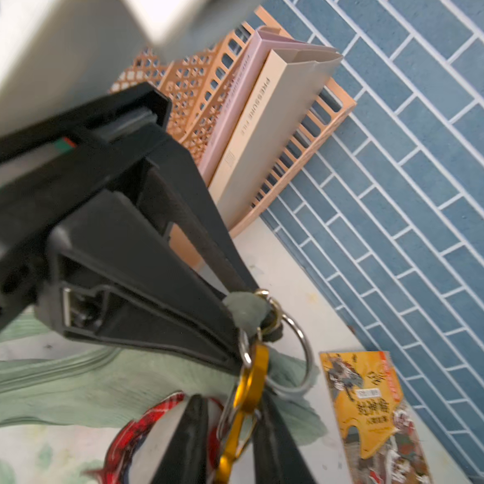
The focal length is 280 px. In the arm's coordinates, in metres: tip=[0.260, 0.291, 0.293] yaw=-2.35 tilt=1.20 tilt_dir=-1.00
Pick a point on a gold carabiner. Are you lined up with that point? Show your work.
Gold carabiner: pixel (245, 400)
Spot straight below the gripper: (224, 404)
Offset right in the image ≈ 0.001 m
Offset up in the image ≈ -0.001 m
Image right, in the arm's axes = (cos(yaw), sin(yaw)) = (cos(-2.35), sin(-2.35)) = (-0.703, -0.711)
Image up, in the arm's axes = (-sin(yaw), cos(yaw)) = (0.711, -0.703)
Move = offset right × image right + offset up × image up = 0.001 × (-0.703, -0.711) + (-0.001) × (0.711, -0.703) = (-0.001, 0.000) m
New position = tip + move = (0.260, 0.291) + (-0.001, 0.000) = (0.259, 0.291) m
Length of the move = √((-0.001)² + 0.000²) = 0.001 m
Lined up (within 0.02 m)? 0.001 < 0.02, so yes
